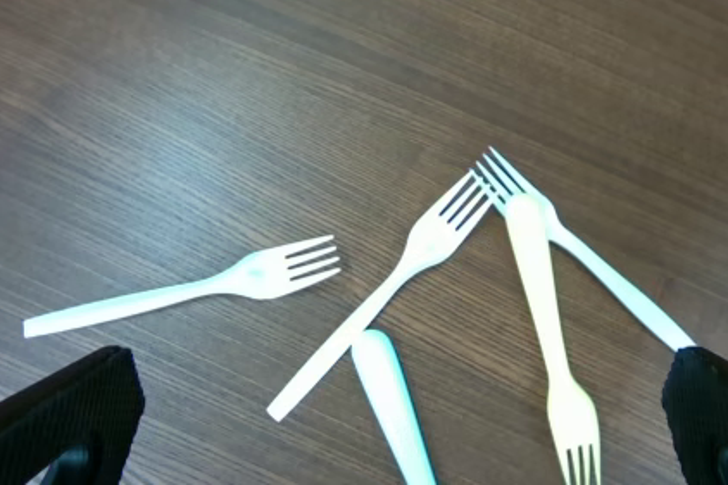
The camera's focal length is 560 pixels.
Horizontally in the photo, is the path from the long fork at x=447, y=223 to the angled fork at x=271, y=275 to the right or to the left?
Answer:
left
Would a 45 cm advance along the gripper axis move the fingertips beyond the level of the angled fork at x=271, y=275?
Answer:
yep
